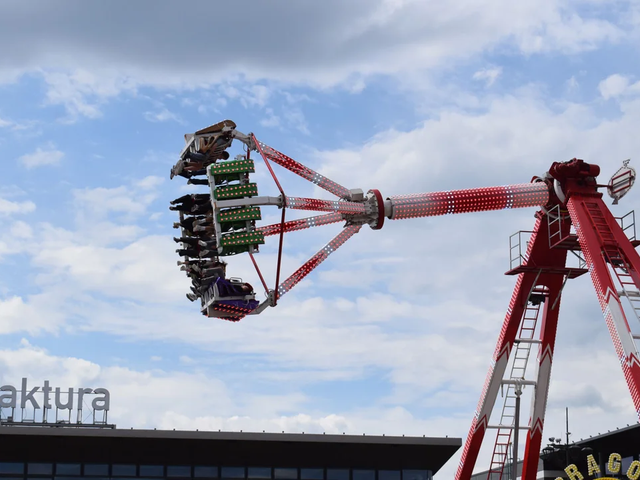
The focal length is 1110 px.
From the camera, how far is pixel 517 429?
39.2m

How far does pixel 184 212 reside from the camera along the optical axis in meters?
35.6

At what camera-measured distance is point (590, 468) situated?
45.7m

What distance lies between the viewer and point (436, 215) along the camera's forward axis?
36691 mm

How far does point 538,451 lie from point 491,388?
3287 millimetres

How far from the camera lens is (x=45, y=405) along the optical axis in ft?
165

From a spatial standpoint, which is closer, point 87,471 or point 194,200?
point 194,200

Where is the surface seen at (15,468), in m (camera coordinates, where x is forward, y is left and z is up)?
(44.05, 12.06, -9.04)

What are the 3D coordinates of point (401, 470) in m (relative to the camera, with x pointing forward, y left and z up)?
(46.41, -3.37, -9.58)

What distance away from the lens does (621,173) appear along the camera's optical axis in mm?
37433

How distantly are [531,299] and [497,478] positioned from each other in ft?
90.5

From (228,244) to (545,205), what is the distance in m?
11.6

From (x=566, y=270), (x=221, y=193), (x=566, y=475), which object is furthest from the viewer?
(x=566, y=475)

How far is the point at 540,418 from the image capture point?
134 feet

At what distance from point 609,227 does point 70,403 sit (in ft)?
87.5

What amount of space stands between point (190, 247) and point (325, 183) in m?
4.75

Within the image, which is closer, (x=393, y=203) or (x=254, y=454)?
(x=393, y=203)

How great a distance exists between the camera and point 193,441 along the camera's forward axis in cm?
4443

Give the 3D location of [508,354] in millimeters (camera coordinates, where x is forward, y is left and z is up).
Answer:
(40029, -6752, -4099)

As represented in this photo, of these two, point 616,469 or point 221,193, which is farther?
point 616,469

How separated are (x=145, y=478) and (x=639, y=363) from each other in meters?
21.5

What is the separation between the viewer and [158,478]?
44.8 m

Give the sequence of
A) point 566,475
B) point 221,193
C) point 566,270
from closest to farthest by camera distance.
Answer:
point 221,193 → point 566,270 → point 566,475
